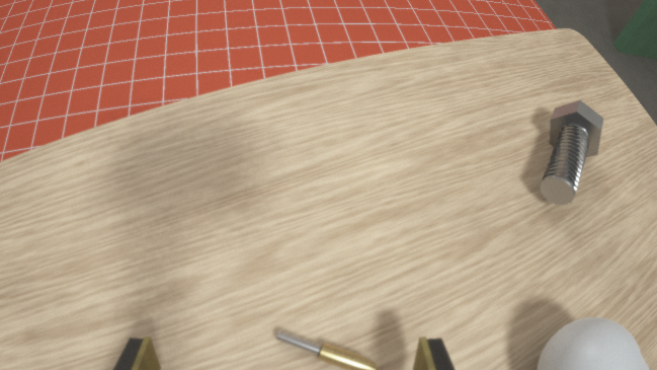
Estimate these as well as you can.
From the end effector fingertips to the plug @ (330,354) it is 2.2 cm.
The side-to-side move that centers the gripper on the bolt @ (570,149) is 14.8 cm right.
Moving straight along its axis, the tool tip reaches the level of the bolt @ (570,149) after 8.5 cm.
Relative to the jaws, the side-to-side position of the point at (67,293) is 9.4 cm left.
